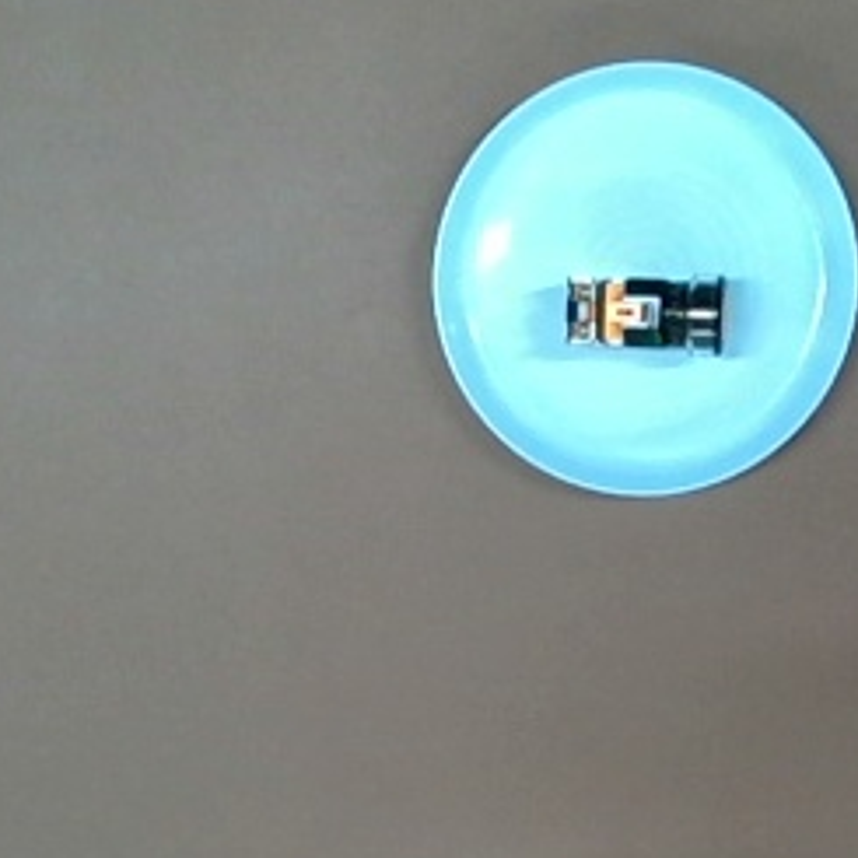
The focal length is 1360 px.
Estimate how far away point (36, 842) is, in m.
0.679
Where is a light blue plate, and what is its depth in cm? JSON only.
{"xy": [649, 166], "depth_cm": 59.8}
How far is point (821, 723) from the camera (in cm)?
64.8
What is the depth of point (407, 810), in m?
0.667
